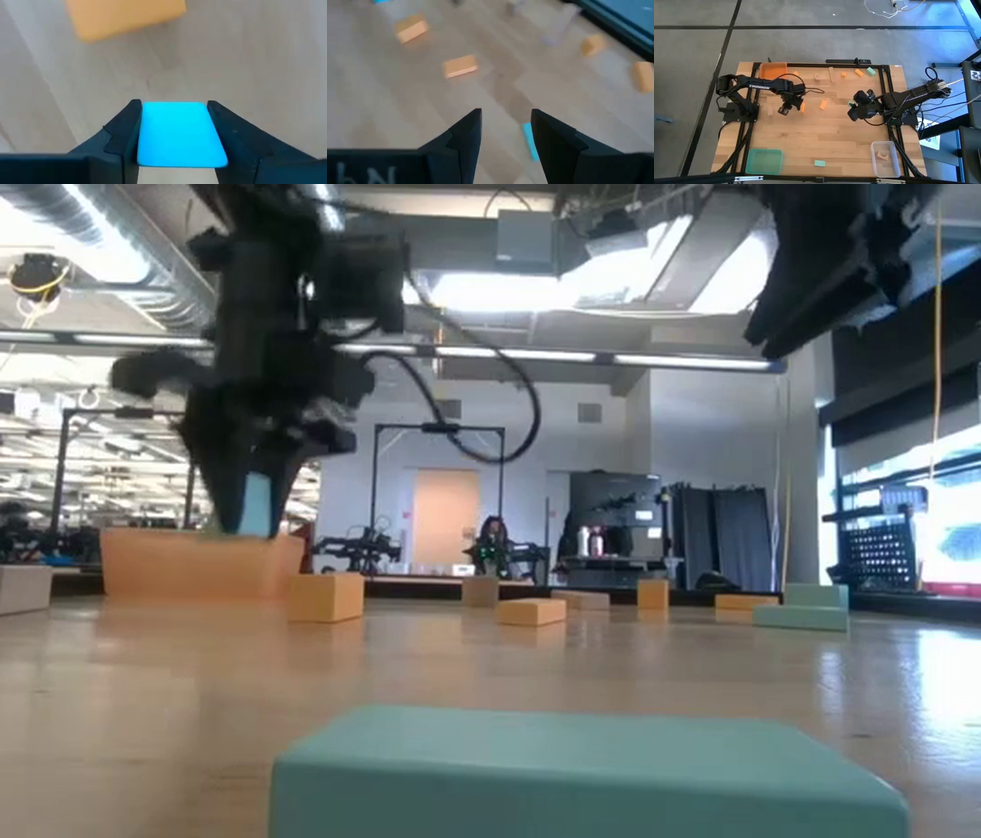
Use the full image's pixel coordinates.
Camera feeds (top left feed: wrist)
Question: Say the depth of the teal block at (174, 136). Measure in inches. Tell me briefly.
Answer: Maybe 3 inches.

